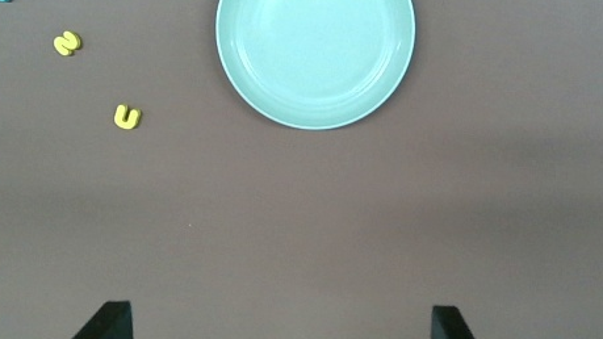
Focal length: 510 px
Operator: I'm aiming for the green plate seen at column 317, row 28: left or right from here?
Robot: right
Operator: wrist view, how much up or down to line the jaws with the green plate seen at column 317, row 28 in inches? Just the number. Positive means up.
Robot: +4.8
Operator: How much more forward travel do the fingers need to be level with the green plate seen at column 317, row 28 in inches? Just the number.
Robot: 15.0
